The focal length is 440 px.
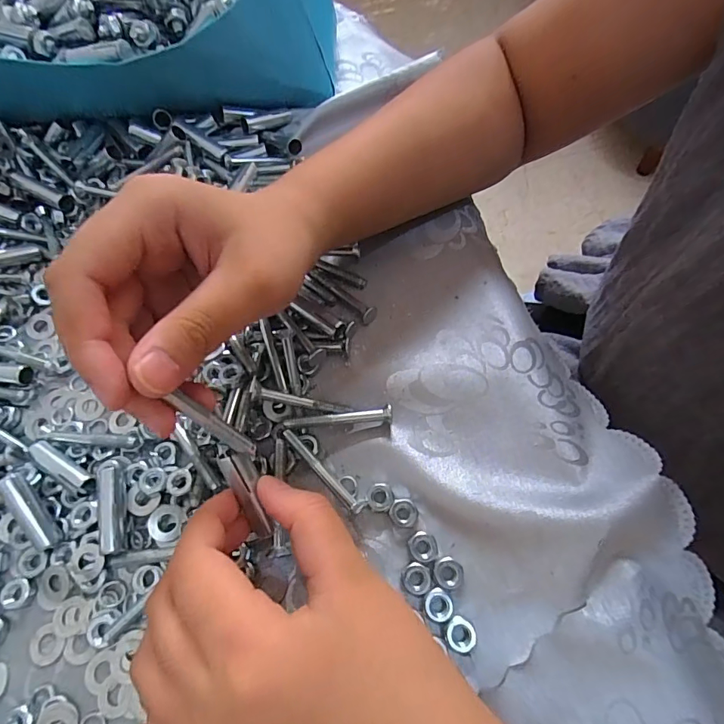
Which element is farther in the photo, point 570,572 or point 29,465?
point 29,465

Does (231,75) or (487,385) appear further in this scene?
(231,75)

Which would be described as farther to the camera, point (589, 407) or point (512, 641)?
point (589, 407)

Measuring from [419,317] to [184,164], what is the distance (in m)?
0.184

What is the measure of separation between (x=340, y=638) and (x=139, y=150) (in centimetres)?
33.0

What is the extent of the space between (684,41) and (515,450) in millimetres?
236

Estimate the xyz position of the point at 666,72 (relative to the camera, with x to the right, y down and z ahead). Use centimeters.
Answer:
(17.2, -16.4, 24.6)

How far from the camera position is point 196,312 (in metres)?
0.147

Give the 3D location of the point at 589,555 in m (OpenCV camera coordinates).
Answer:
(0.103, 0.087, 0.197)

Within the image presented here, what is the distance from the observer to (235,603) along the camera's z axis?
12.8 centimetres

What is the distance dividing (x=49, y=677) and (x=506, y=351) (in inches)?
10.66

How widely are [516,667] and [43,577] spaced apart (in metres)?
0.220

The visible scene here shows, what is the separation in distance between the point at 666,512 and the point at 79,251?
0.266 m

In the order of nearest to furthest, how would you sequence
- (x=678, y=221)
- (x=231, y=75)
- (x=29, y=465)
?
(x=29, y=465)
(x=678, y=221)
(x=231, y=75)

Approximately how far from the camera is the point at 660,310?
0.810 ft

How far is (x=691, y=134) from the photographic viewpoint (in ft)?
0.735

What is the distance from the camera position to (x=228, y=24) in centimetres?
26.2

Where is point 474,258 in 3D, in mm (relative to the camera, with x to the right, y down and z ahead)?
(72, -66, 281)

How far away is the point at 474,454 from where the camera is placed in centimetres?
22.5

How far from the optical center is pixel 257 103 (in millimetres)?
324

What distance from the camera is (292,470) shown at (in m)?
0.225

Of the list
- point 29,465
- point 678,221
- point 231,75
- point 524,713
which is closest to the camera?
point 524,713

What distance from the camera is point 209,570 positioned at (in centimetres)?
13.6
